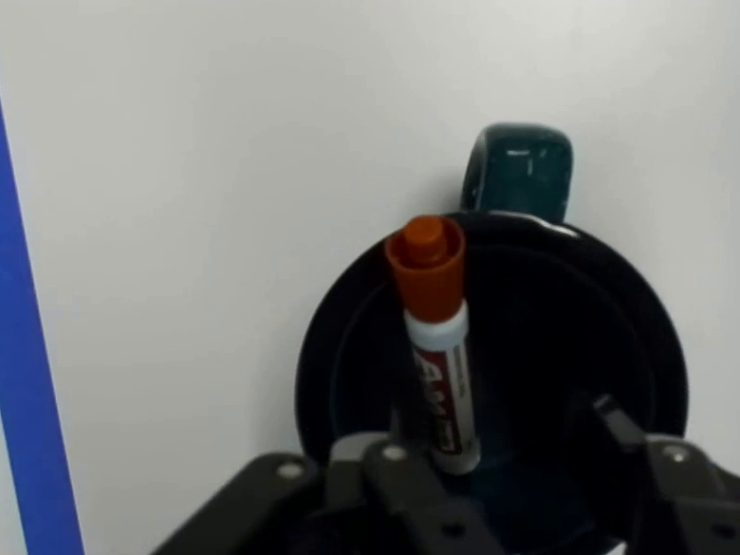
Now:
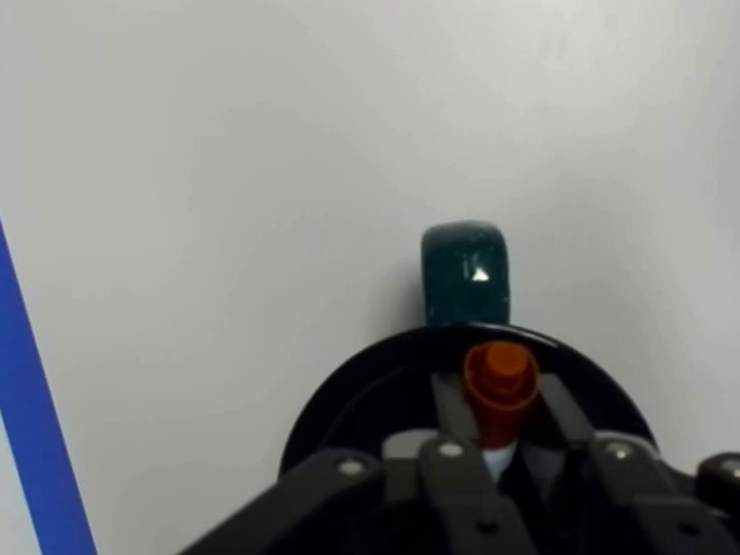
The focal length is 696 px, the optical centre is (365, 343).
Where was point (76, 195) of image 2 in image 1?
[79, 63]
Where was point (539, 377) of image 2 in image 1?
moved
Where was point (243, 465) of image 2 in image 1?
[224, 365]
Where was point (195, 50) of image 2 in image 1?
out of view
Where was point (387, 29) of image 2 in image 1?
out of view
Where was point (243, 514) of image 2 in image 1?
on the gripper
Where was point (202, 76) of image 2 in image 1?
out of view
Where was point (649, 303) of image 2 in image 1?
[650, 250]
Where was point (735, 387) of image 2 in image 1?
[720, 344]
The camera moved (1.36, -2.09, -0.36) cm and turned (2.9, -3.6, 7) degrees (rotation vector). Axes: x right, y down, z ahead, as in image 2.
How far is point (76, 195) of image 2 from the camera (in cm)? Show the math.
Same point in image 1: (79, 63)
Lens distortion: small
With the camera's turn undone = (79, 63) rotated by (-2.9, 3.6, -7) degrees = (105, 142)
Disparity in y = 142 - 195 = -53 px
Pixels from centre = 142 - 343 = -201 px
Depth = (focal length * move down - pixels from centre * move ahead) / disparity = (696 * (-2.09) - (-201) * (-0.36)) / (-53) = (-1454.64 - 72.36) / (-53) = -1527 / (-53) = 28.8 cm
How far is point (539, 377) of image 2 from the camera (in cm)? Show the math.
Same point in image 1: it moved, so can't triangulate
Estimated depth: about 15.9 cm
